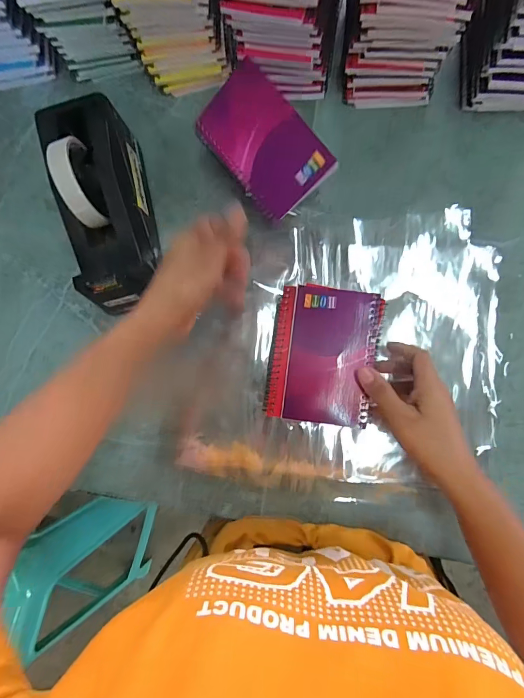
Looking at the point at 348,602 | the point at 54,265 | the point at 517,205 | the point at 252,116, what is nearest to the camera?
the point at 348,602

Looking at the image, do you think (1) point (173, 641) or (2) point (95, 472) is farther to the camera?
(2) point (95, 472)

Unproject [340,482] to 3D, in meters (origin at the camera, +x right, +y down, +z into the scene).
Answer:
(0.085, 0.144, 0.416)

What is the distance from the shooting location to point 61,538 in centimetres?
84.1

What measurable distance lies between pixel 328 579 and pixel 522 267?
1.177 feet

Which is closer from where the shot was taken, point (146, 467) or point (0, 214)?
point (146, 467)

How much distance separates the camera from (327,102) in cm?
45.5

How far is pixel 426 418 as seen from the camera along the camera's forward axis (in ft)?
1.03

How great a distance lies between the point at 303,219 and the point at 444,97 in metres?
0.21

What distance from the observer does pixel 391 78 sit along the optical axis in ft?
1.38

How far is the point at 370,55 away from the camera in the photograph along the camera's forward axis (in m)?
0.40

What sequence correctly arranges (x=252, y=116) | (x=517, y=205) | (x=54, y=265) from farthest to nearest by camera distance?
1. (x=54, y=265)
2. (x=517, y=205)
3. (x=252, y=116)

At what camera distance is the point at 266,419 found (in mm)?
428

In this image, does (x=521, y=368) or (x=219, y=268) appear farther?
(x=521, y=368)

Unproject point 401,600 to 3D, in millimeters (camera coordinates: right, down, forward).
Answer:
(80, 146, 222)

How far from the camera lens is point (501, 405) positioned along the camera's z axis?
395mm

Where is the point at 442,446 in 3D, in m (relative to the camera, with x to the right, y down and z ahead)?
(0.144, 0.078, 0.307)

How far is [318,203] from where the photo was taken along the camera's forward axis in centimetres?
43.4

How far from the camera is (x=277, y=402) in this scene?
0.37 m

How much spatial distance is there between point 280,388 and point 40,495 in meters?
0.21

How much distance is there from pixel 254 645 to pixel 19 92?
2.172 ft

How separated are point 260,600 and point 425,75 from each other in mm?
507

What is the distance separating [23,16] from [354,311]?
48.5 cm
